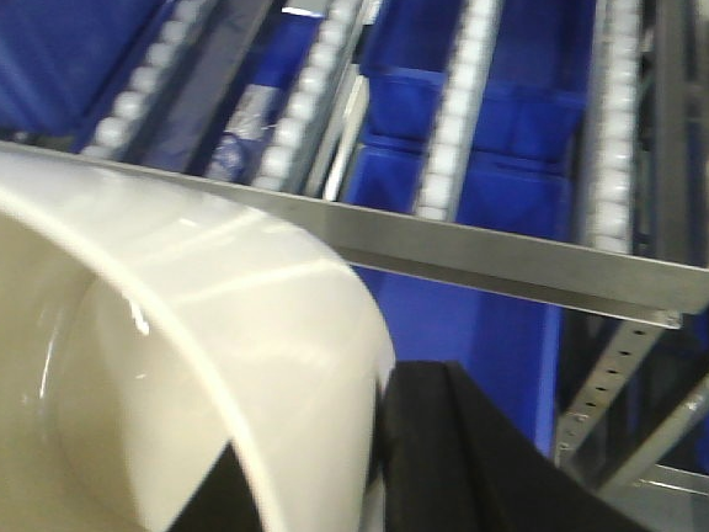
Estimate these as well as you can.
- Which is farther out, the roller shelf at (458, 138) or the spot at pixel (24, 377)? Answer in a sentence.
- The roller shelf at (458, 138) is the more distant one.
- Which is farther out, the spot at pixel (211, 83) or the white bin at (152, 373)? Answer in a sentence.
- The spot at pixel (211, 83) is the more distant one.
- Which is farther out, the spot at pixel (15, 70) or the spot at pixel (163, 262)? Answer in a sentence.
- The spot at pixel (15, 70) is the more distant one.
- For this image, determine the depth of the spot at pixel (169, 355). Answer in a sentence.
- The spot at pixel (169, 355) sits about 7.0 inches away.
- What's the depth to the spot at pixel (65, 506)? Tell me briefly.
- About 6.6 inches from the camera.
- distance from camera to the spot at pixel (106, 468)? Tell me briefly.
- Looks like 6.8 inches.
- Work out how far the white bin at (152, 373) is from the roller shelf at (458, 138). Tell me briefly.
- About 17.5 inches, straight-line.
